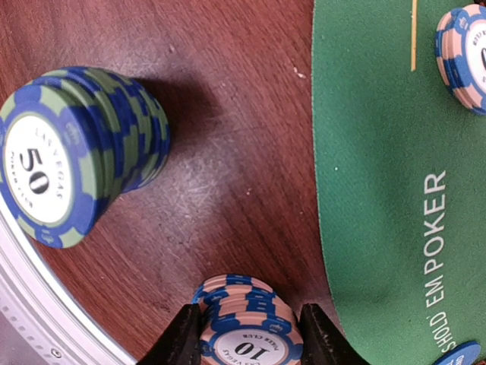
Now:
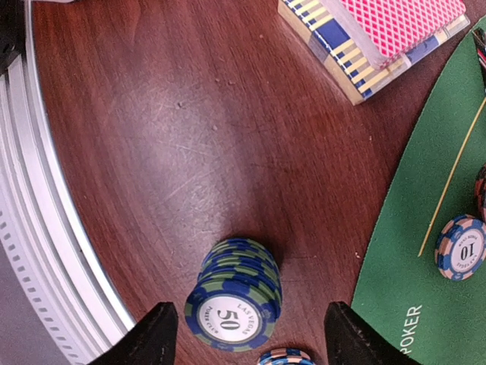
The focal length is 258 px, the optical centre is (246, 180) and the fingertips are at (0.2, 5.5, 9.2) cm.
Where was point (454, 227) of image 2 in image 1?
[453, 16]
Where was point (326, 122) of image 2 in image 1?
out of view
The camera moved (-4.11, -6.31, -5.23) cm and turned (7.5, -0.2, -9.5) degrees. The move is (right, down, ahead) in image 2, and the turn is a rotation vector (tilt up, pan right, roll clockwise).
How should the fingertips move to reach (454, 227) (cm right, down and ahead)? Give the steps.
In image 1: (453, 16)
Lens distortion: too large to triangulate
Depth by eye ≈ 11.3 cm
Right of the camera ≈ 11.9 cm
Down from the camera ≈ 2.7 cm
Offset = (right, down, depth) - fingertips = (11.9, 2.7, 11.3) - (0.2, 5.5, 9.2) = (11.7, -2.8, 2.1) cm
Would closing now pinch that exact spot? no
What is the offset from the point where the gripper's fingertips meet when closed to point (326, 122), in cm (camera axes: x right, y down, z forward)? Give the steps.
In image 1: out of view, so can't triangulate
Depth by eye ≈ 12.4 cm
Right of the camera ≈ 4.0 cm
Down from the camera ≈ -3.0 cm
Offset = (right, down, depth) - fingertips = (4.0, -3.0, 12.4) - (0.2, 5.5, 9.2) = (3.8, -8.5, 3.2) cm
Would closing now pinch that exact spot? no
